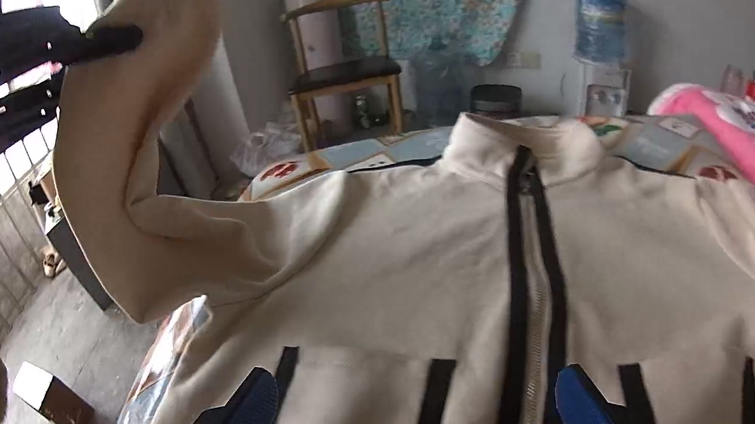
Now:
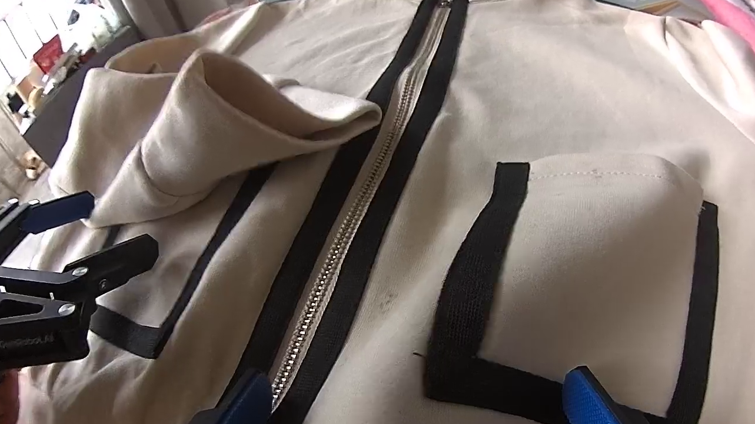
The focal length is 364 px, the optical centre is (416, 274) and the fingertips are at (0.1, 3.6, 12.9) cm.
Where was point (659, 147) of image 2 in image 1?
[714, 325]
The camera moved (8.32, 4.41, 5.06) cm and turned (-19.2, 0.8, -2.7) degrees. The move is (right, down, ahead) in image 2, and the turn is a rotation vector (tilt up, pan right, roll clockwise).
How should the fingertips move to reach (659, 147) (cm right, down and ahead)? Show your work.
In image 1: (714, 325)
Lens distortion: too large to triangulate
Depth by eye ~ 14.4 cm
Right of the camera ~ 12.2 cm
Down from the camera ~ -6.3 cm
From the fingertips = (right, down, depth) - fingertips = (12.2, -6.3, 14.4) - (0.1, 3.6, 12.9) = (12.1, -9.9, 1.5) cm
If I closed now, would that point be between the fingertips? no
